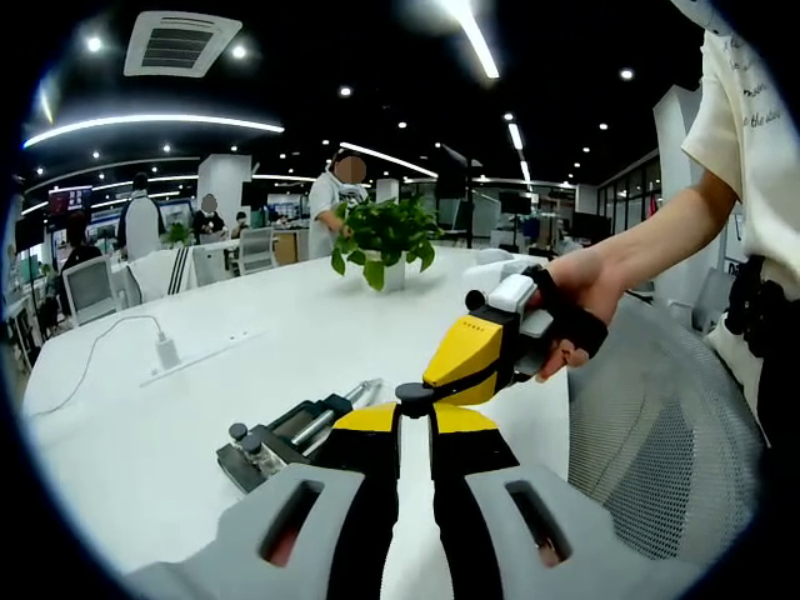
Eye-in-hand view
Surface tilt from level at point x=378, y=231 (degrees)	76°
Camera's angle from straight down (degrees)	72°
